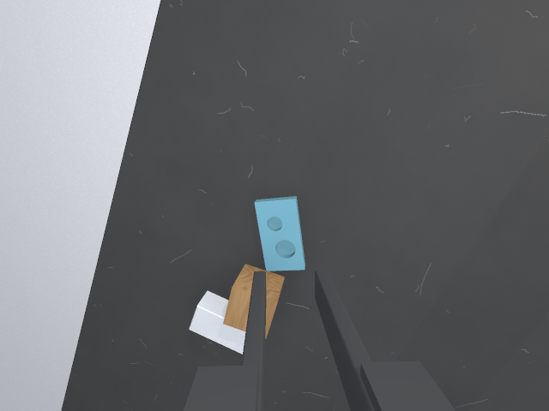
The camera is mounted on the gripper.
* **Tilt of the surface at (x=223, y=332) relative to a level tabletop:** 0°
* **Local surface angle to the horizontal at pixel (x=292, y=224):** 0°
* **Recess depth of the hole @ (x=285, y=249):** 0.6 cm
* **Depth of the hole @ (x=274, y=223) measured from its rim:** 0.5 cm
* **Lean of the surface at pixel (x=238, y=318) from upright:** 90°
